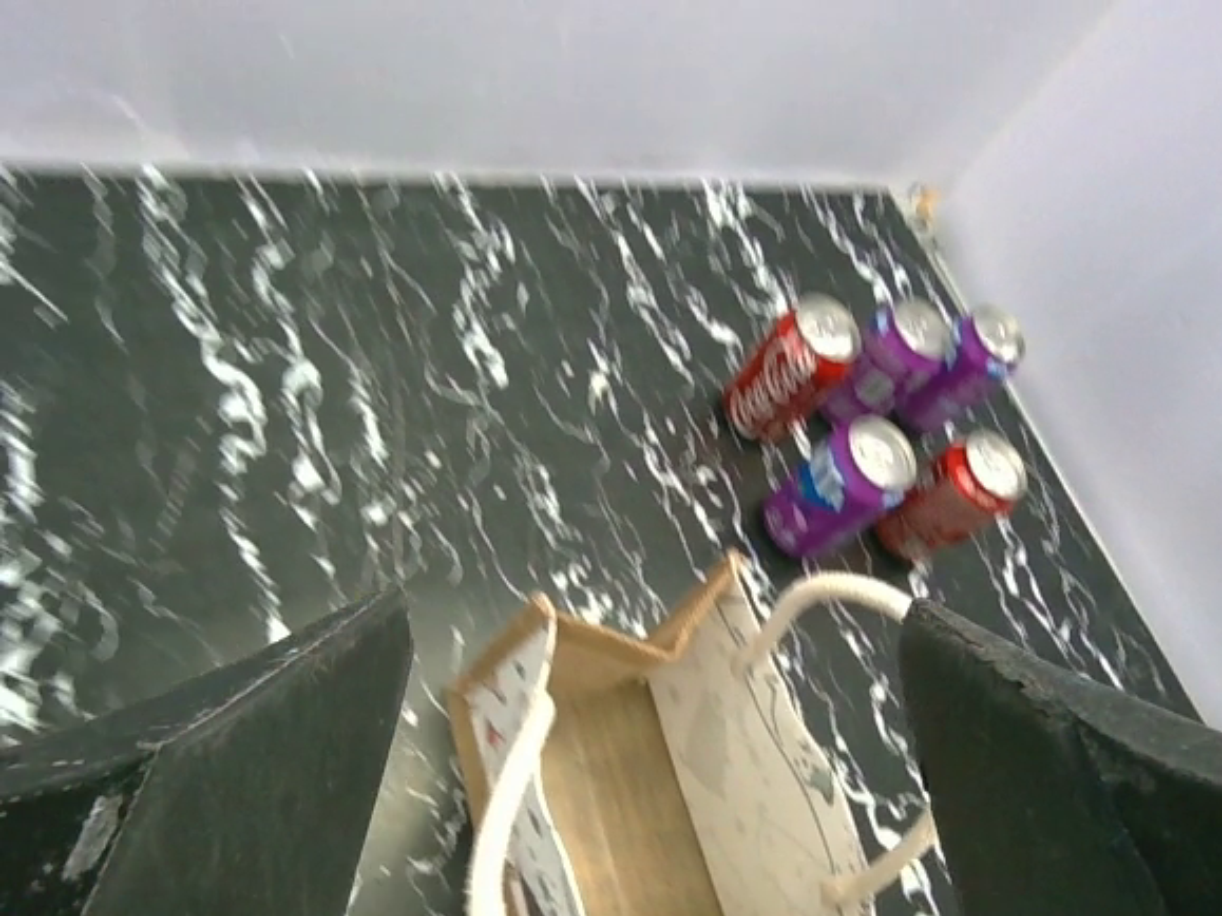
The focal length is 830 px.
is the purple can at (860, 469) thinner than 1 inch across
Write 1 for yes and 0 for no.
0
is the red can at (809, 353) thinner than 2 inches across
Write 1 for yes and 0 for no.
0
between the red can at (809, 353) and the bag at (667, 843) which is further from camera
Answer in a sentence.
Given the red can at (809, 353) and the bag at (667, 843), the farther one from the lens is the red can.
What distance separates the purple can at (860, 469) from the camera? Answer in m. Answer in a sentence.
Measured from the camera, the purple can at (860, 469) is 0.545 meters away.
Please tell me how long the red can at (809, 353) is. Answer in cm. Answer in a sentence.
The span of the red can at (809, 353) along its longest direction is 12.4 centimeters.
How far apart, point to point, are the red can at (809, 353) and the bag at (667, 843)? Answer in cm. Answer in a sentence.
The distance of the red can at (809, 353) from the bag at (667, 843) is about 33.9 centimeters.
